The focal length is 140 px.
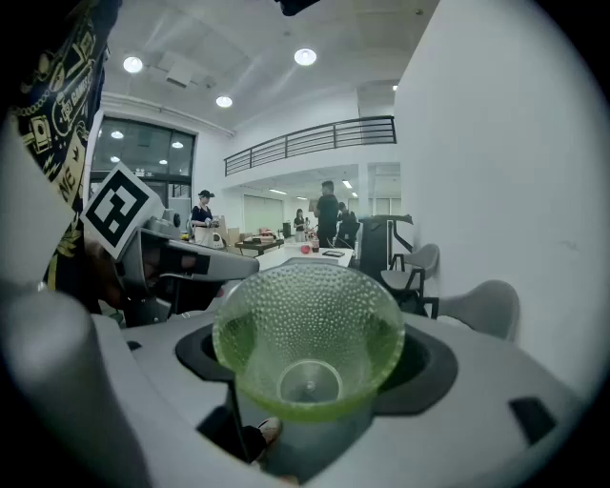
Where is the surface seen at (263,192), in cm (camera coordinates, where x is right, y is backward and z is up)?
(-229.4, -687.8, 251.6)

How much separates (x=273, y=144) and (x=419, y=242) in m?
4.910

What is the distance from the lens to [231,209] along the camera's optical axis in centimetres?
598.8

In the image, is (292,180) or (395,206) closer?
(292,180)

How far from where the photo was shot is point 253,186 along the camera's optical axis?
18.386 ft

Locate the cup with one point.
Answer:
(306, 329)

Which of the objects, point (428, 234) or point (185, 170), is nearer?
point (428, 234)

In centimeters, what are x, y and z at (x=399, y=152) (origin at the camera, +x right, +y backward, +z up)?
(195.5, -252.3, 192.1)

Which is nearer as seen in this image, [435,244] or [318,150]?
[435,244]

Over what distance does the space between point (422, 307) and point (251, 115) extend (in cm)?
685.6

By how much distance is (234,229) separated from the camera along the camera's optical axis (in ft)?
19.665

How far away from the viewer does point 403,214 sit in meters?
2.511

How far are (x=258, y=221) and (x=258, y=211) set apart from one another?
1.770 feet

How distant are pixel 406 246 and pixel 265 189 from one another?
614.0 centimetres

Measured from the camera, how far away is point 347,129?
122.29 inches

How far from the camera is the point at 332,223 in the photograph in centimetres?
219.6

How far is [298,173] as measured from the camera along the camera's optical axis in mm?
4028

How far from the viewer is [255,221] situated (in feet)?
23.029
